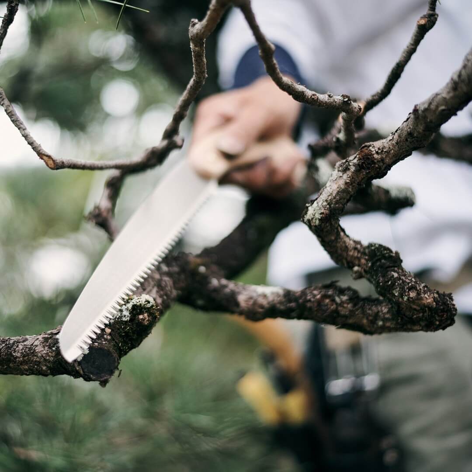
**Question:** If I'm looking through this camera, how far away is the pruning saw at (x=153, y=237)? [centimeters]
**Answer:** 56.0

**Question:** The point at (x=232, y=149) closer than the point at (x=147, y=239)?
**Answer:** no

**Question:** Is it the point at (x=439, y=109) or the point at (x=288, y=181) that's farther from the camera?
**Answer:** point at (x=288, y=181)

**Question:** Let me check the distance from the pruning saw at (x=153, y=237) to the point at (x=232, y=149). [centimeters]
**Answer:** 15.1

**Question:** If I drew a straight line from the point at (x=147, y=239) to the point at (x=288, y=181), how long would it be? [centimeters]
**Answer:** 20.8

